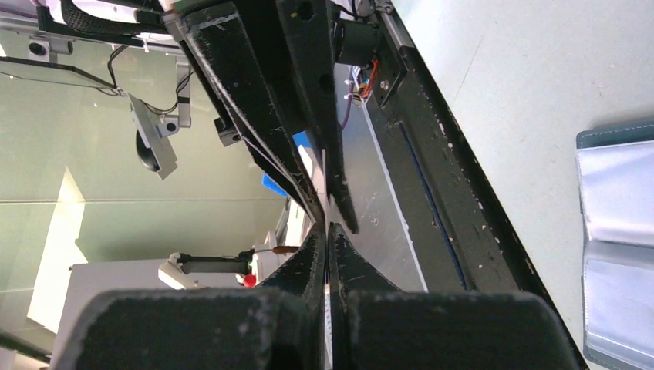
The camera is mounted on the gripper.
Prompt: does the spot at [388, 251] exceed 37cm in distance from the camera
Answer yes or no.
Response: Yes.

Prompt: does the spot at [543, 204] exceed 41cm in distance from the camera
Answer yes or no.
Response: No.

Prompt: does the spot at [639, 173] exceed 13cm in distance from the camera
Answer yes or no.
Response: Yes.

Prompt: does the spot at [499, 91] exceed 60cm in distance from the camera
Answer yes or no.
Response: No.

Prompt: does the spot at [612, 283] exceed 9cm in distance from the camera
Answer yes or no.
Response: Yes.

Prompt: does the spot at [230, 85] exceed 33cm in distance from the camera
Answer yes or no.
Response: No.

